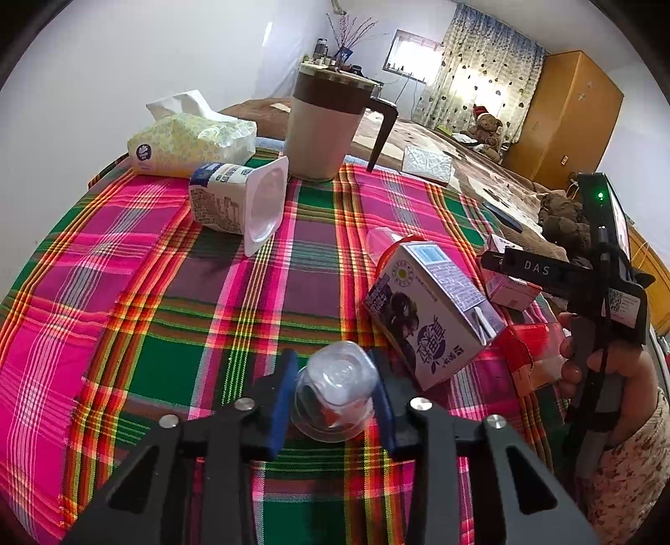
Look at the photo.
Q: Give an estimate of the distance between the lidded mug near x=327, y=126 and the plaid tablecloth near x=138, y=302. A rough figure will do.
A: Estimated: 23 cm.
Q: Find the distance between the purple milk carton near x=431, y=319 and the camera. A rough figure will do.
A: The camera is 12 cm from the purple milk carton near x=431, y=319.
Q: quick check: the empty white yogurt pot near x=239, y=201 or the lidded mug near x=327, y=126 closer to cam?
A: Closer: the empty white yogurt pot
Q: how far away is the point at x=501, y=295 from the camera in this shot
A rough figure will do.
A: Roughly 21 cm.
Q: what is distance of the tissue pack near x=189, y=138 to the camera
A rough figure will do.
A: It's roughly 19 cm from the lens.
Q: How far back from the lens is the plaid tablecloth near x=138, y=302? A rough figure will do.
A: Maybe 12 cm.
